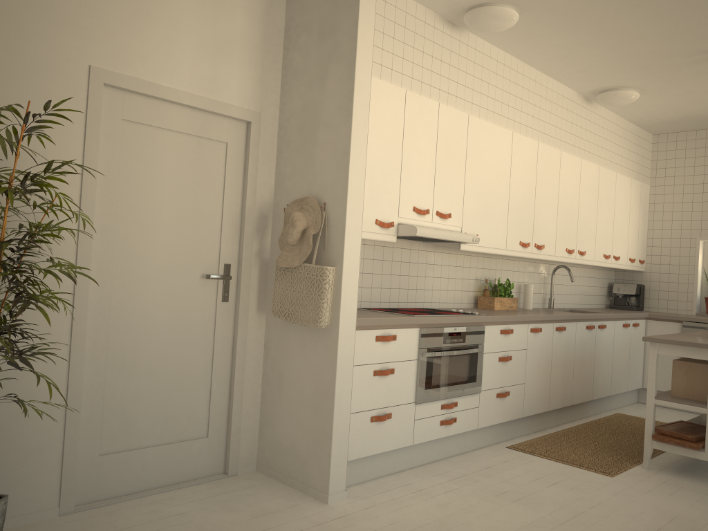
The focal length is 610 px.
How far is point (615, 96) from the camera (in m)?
5.394
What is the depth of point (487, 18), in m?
3.921
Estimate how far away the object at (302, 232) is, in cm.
327.1
